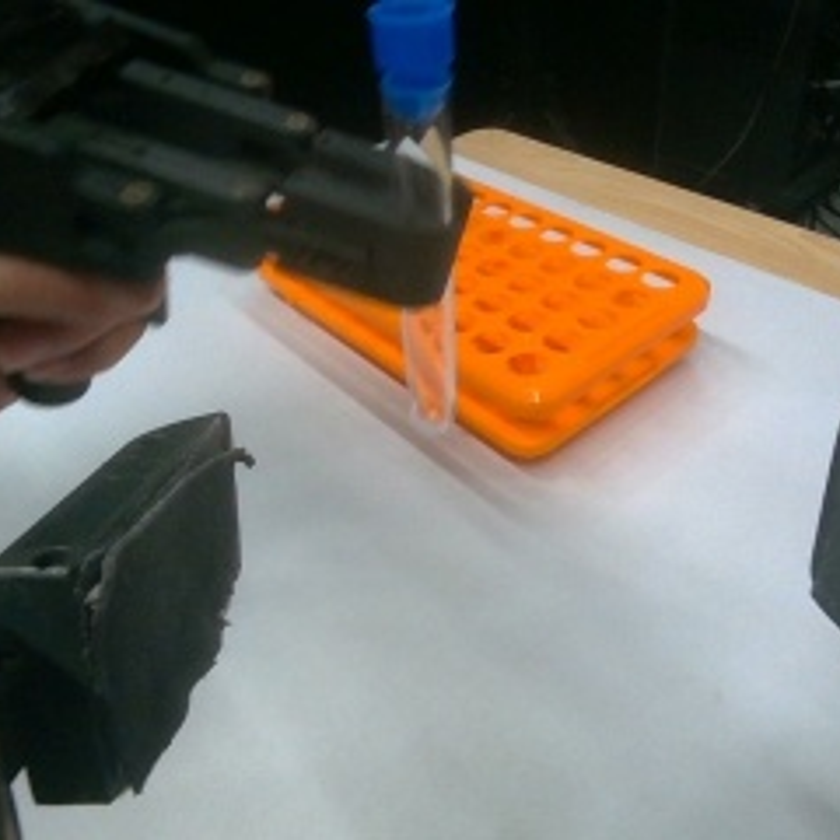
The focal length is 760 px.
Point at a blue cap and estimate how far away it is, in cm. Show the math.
Location: (411, 89)
Edge pixels: (376, 59), (453, 59)
Size in pixels = 453 - 376 = 77 px
Physical size ≈ 1.5 cm
Distance = focal length × physical size / size in pixels = 760 × 1.5 / 77 = 14.8 cm
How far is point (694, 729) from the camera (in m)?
0.244
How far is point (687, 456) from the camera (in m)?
0.336
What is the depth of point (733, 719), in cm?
24.6
